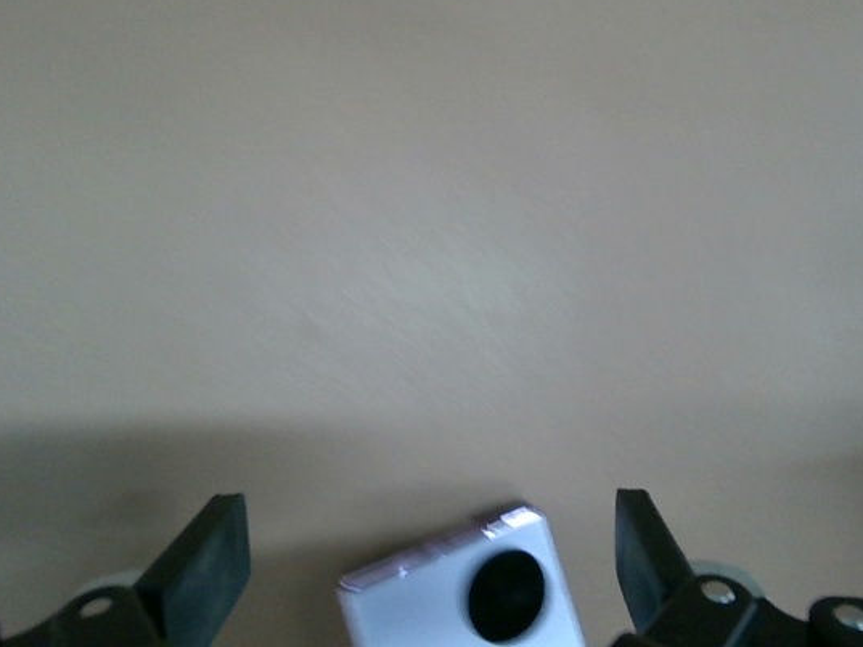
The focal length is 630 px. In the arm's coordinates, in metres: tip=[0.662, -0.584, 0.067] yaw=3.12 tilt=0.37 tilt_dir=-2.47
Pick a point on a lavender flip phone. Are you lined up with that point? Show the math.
Lavender flip phone: pixel (453, 601)
Where the gripper would land: (394, 463)
Offset right in the image ~ 0.020 m
Offset up in the image ~ -0.048 m
Image right, in the arm's axes = (cos(yaw), sin(yaw)) = (cos(3.12), sin(3.12)) = (-1.000, 0.022)
Image up, in the arm's axes = (-sin(yaw), cos(yaw)) = (-0.022, -1.000)
Move = offset right * image right + offset up * image up = 0.020 * (-1.000, 0.022) + (-0.048) * (-0.022, -1.000) = (-0.019, 0.048) m
Target = tip + move = (0.662, -0.584) + (-0.019, 0.048) = (0.643, -0.536) m
Length of the move = sqrt((-0.019)**2 + 0.048**2) = 0.052 m
Lined up (within 0.02 m)? 0.052 >= 0.02, so no
